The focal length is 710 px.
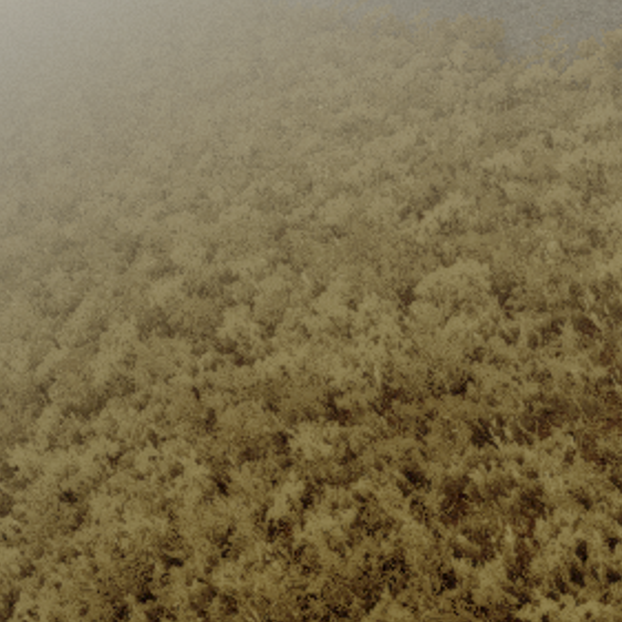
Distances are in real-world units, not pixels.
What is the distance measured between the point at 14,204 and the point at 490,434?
13.5 m

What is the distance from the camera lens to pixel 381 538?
668 cm

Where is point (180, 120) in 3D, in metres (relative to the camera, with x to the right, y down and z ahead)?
(-3.46, -5.06, 18.06)

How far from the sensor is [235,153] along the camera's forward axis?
14167 mm

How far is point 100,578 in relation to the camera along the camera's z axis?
23.8ft

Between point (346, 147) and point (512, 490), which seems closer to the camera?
point (512, 490)

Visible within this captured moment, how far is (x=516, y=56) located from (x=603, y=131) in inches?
143

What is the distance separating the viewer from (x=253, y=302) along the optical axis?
35.4ft

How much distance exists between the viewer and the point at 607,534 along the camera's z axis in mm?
6306

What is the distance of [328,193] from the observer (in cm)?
1197

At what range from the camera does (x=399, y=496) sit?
22.1 ft

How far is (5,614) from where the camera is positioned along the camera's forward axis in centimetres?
758

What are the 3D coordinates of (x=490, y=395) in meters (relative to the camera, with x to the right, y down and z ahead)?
(1.63, 0.72, 7.61)

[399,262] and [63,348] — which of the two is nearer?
[399,262]

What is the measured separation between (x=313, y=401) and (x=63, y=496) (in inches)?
128

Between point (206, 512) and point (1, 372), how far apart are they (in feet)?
16.4

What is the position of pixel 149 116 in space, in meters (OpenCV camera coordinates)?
(-4.47, -5.40, 18.72)

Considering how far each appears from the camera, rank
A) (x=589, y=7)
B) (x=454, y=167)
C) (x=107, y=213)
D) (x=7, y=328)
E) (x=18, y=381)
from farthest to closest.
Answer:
(x=107, y=213) > (x=589, y=7) > (x=7, y=328) > (x=454, y=167) > (x=18, y=381)

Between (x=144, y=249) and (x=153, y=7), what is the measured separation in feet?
85.3

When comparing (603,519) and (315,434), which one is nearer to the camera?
(603,519)

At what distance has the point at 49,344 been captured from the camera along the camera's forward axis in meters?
11.3

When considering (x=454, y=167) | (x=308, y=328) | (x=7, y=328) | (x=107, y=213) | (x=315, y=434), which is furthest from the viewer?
(x=107, y=213)

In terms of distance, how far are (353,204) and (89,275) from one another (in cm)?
489
